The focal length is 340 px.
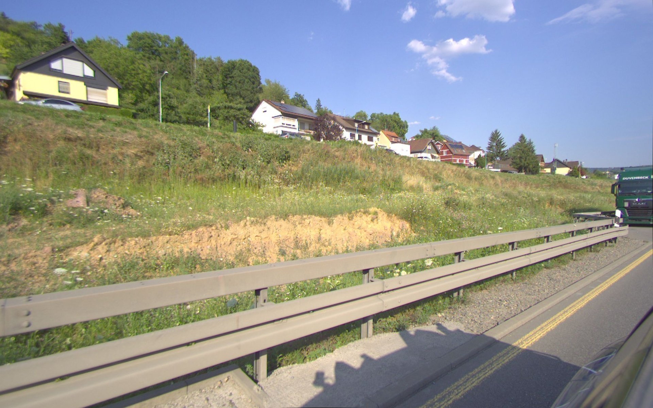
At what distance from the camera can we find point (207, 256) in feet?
24.2

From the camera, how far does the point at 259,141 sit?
2766 cm

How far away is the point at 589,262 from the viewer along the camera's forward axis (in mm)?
8059

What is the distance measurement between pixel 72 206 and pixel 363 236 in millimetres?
8573

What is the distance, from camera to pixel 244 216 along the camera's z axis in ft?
32.4

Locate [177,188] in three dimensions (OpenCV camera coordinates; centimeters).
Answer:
(-780, -62, 1817)

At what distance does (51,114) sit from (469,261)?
25685 millimetres

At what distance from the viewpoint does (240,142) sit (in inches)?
1038

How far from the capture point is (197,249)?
7.87 m

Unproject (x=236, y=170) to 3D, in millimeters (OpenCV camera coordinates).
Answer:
(-5480, -1830, 21665)

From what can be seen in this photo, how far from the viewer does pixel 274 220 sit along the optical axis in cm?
967

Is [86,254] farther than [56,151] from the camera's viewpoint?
No

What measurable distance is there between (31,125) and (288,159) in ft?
53.3

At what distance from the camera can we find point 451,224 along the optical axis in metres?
13.0

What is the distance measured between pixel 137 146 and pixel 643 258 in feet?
79.7

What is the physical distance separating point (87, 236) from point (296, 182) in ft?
57.1

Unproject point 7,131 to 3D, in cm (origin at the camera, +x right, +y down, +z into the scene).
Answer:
(-1597, -338, 1715)

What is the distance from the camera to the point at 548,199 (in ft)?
109

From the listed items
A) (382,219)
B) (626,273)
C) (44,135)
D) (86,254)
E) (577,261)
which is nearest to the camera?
(86,254)

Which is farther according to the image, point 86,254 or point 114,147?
point 114,147

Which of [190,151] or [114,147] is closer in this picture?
[114,147]

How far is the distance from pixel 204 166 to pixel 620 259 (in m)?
21.1

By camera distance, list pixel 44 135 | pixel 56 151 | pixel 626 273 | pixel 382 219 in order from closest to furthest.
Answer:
pixel 626 273 < pixel 382 219 < pixel 56 151 < pixel 44 135
